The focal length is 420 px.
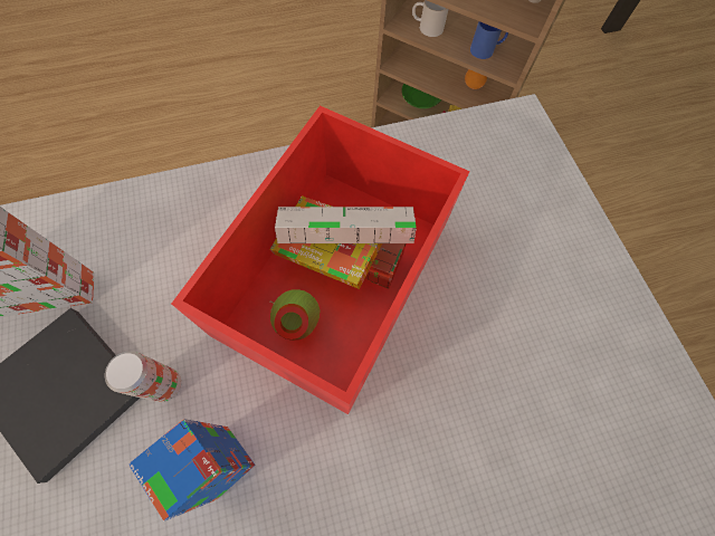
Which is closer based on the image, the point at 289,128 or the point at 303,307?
the point at 303,307

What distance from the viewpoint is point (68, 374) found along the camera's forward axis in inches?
25.37

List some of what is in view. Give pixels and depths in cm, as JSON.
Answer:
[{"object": "can", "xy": [142, 377], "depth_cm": 54.1}, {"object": "box", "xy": [190, 467], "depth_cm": 44.7}]

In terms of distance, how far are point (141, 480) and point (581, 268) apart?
2.438 ft

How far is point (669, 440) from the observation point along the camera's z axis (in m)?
0.654

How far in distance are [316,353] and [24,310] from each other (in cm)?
48.6

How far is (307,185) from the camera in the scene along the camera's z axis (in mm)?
761

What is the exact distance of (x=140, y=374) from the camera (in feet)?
1.771

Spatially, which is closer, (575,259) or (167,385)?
(167,385)

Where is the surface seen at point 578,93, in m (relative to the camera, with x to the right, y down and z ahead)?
(1.124, -0.891, 2.152)

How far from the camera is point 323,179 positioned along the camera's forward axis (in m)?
0.820

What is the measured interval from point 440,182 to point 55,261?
0.597 metres

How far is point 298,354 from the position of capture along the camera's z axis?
68.6 cm

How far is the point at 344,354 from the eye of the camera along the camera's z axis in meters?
0.688

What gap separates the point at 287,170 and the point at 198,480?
433mm

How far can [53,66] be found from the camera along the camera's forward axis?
212.1cm

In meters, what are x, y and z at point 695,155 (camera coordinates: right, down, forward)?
(1.613, -0.536, 2.016)
